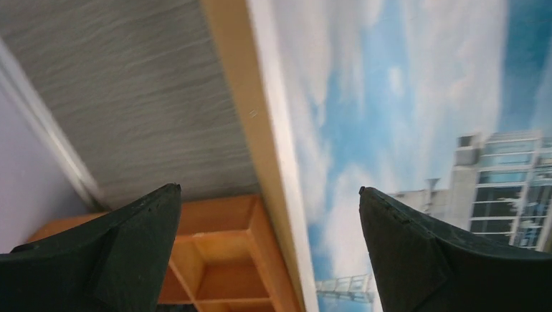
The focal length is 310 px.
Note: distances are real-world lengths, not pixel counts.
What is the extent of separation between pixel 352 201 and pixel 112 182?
23.7 centimetres

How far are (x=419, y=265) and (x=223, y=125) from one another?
0.201 m

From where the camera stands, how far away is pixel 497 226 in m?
0.275

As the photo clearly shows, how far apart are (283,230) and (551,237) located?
0.240 metres

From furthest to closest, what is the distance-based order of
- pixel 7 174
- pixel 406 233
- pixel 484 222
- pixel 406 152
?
1. pixel 7 174
2. pixel 484 222
3. pixel 406 152
4. pixel 406 233

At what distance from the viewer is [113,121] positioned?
274mm

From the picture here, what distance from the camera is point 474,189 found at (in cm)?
25.9

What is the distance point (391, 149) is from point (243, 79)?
131mm

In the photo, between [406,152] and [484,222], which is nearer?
[406,152]

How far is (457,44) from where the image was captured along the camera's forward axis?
203 mm

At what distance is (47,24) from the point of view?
0.235 m

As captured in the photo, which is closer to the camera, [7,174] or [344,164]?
[344,164]

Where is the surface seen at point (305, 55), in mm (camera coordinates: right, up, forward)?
(21, 72, 220)

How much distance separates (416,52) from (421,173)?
4.02 inches

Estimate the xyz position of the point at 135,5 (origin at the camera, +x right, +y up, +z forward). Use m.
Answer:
(-0.101, 0.109, 0.219)

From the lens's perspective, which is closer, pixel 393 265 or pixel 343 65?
pixel 393 265

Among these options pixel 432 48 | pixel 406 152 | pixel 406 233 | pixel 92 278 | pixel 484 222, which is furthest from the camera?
pixel 484 222

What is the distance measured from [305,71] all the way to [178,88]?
104 mm

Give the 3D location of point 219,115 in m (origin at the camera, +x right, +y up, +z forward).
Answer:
(-0.047, 0.034, 0.257)

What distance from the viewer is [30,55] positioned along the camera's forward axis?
251mm

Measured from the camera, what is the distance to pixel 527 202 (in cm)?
25.8

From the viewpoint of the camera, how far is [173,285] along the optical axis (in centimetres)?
32.0

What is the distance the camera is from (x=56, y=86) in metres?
0.262
